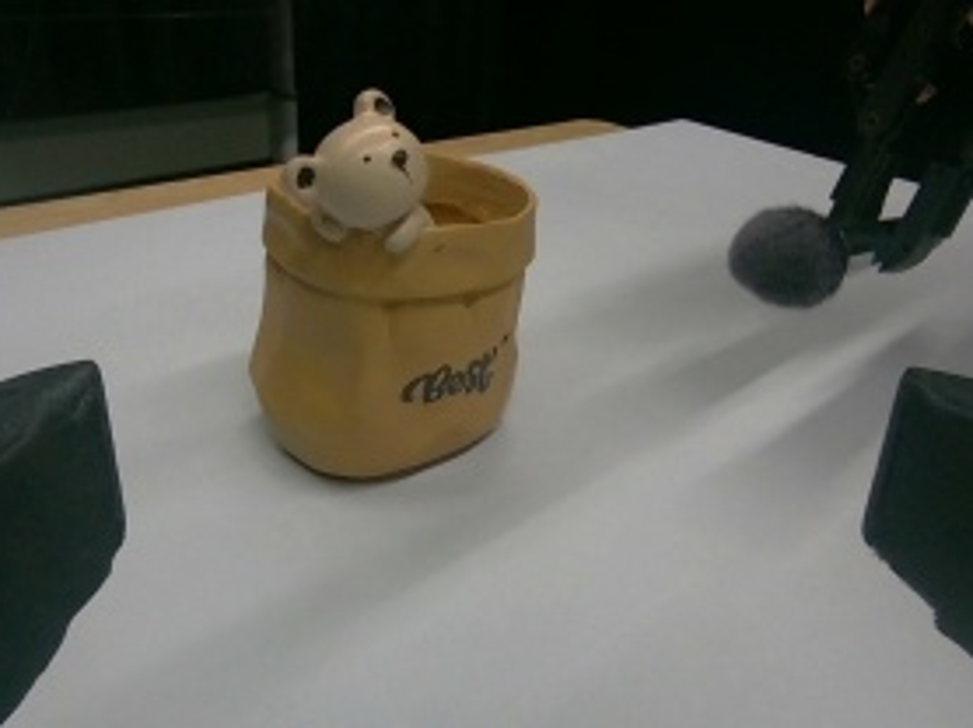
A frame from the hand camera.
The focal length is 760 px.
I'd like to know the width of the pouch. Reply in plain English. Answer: Best guess: 0.072 metres.
